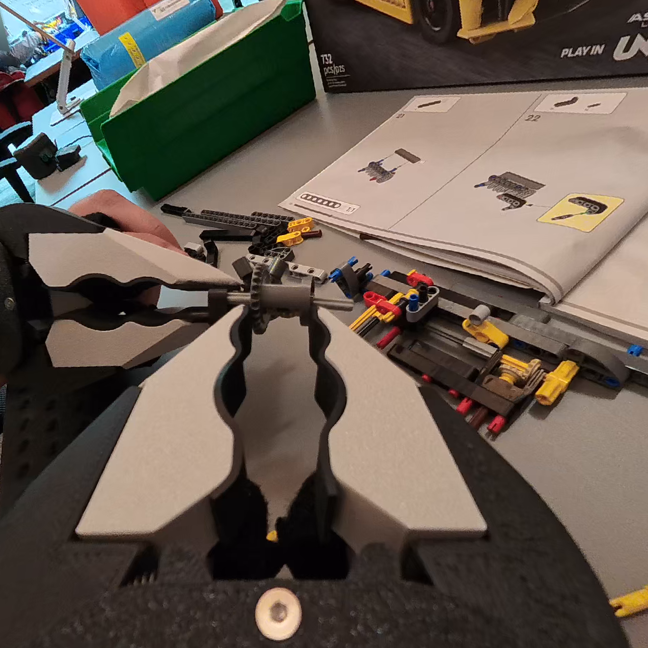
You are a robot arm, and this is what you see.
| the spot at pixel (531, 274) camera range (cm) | 21.5 |
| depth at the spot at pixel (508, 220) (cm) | 25.5 |
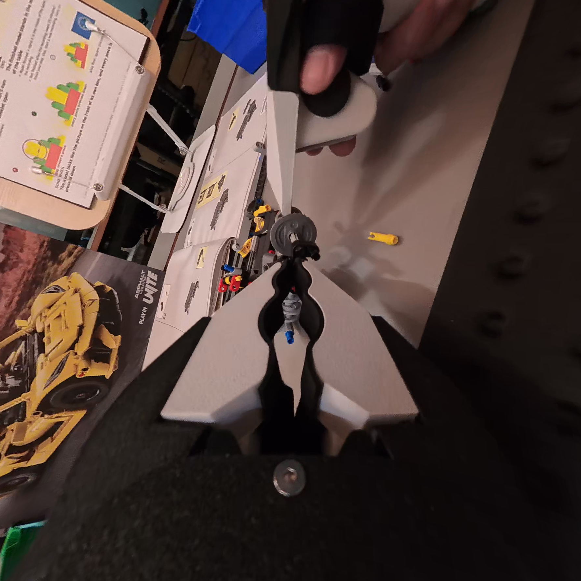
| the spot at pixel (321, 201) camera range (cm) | 21.8 |
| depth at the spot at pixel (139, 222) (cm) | 200.6 |
